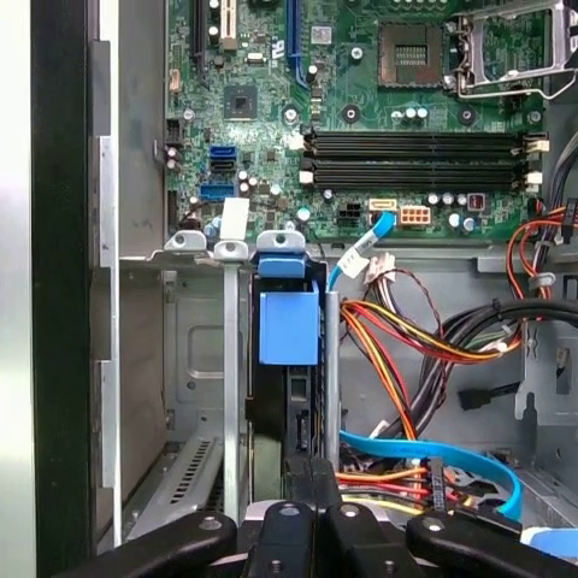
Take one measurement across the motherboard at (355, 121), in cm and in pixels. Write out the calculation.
Physical size ≈ 24.2 cm
Edge pixels: (166, 121), (542, 121)
Apparent size = 542 - 166 = 376 px
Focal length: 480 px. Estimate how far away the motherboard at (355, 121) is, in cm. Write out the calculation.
Depth = focal length · physical size / apparent size = 480 · 24.2 / 376 = 30.9 cm
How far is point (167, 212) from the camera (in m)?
0.308
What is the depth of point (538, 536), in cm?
12.4
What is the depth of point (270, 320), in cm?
17.1
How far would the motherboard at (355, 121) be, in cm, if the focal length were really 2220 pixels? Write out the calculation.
Depth = focal length · physical size / apparent size = 2220 · 24.2 / 376 = 142.9 cm
